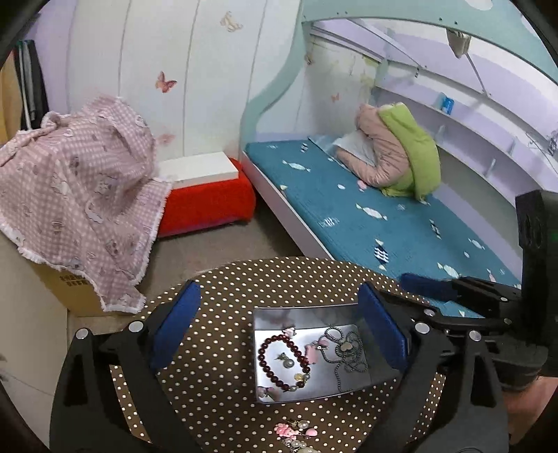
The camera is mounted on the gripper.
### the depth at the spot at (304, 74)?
1.187 m

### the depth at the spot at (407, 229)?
0.927 m

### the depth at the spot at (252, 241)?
1.293 m

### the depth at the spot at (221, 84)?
1.023 m

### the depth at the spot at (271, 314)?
0.199 m

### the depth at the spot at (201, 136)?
1.188 m

